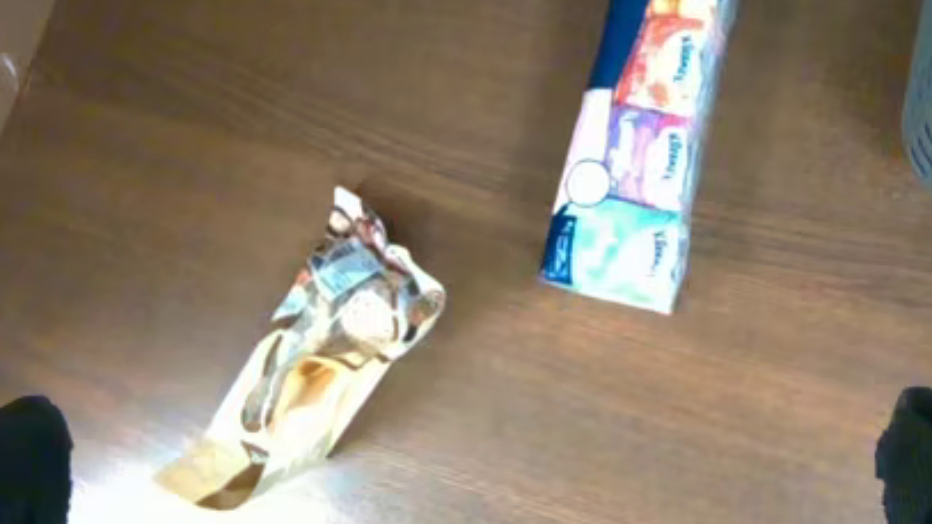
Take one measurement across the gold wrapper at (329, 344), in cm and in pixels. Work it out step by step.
Physical size ≈ 17.9 cm
Opposite edges: (227, 509), (392, 245)
Size in pixels = √((392 - 227)² + (509 - 245)²) = 311 px
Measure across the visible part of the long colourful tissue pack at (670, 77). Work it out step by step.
Physical size ≈ 6.9 cm
Opposite edges: (596, 62), (714, 87)
Size in pixels = √((714 - 596)² + (87 - 62)²) = 121 px
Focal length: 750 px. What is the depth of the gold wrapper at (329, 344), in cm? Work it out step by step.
Distance from the camera = focal length × physical size / size in pixels = 750 × 17.9 / 311 = 43.2 cm
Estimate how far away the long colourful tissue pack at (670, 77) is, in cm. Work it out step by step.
Distance from the camera = focal length × physical size / size in pixels = 750 × 6.9 / 121 = 42.8 cm
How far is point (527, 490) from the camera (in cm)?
44.3
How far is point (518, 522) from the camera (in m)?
0.44
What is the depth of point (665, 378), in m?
0.44
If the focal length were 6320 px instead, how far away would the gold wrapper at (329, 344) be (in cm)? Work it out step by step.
Distance from the camera = focal length × physical size / size in pixels = 6320 × 17.9 / 311 = 363.8 cm
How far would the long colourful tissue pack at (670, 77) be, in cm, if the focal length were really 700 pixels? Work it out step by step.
Distance from the camera = focal length × physical size / size in pixels = 700 × 6.9 / 121 = 39.9 cm
